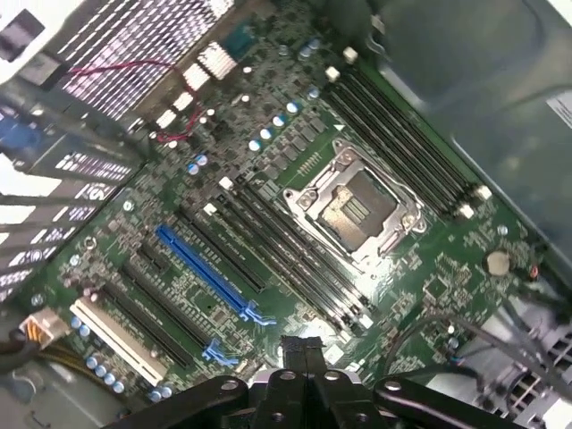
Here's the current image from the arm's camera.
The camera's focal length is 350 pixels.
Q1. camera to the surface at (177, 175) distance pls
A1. About 27.4 centimetres

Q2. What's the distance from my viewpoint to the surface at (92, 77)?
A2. About 18.0 centimetres

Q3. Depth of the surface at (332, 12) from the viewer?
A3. About 26.4 centimetres

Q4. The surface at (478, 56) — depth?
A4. About 19.6 centimetres

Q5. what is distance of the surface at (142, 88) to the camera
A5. About 22.7 centimetres

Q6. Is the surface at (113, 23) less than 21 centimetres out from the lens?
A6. Yep

